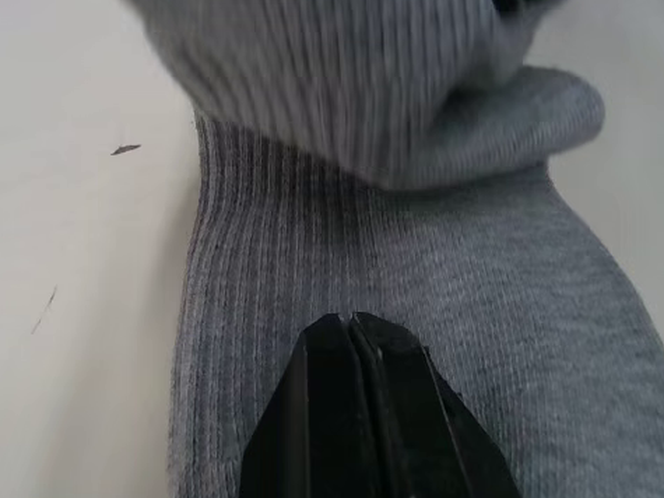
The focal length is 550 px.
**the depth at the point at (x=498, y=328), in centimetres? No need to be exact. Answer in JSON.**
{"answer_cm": 10}

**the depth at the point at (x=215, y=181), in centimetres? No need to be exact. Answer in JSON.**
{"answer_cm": 12}

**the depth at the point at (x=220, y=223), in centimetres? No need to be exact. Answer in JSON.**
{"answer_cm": 11}

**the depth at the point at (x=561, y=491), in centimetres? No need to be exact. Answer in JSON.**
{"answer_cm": 8}

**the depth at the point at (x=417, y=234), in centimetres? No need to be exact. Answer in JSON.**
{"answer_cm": 11}

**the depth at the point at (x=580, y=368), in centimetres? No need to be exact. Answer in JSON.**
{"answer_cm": 9}

